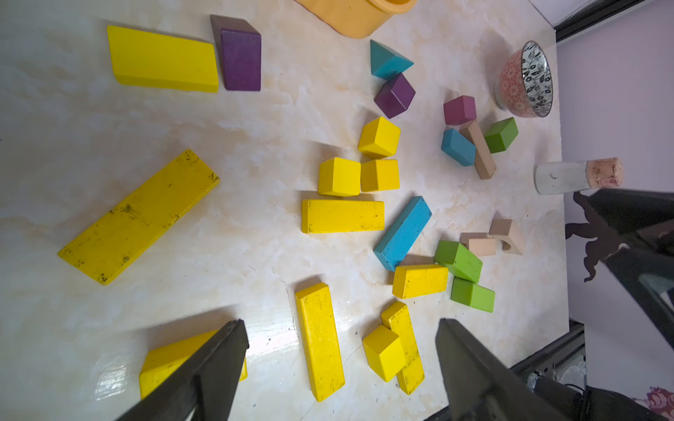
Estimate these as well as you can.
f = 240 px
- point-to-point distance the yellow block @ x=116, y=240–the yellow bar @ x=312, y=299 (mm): 143
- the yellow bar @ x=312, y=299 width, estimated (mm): 32
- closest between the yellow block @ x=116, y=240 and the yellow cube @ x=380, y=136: yellow block
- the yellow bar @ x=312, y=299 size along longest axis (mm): 94
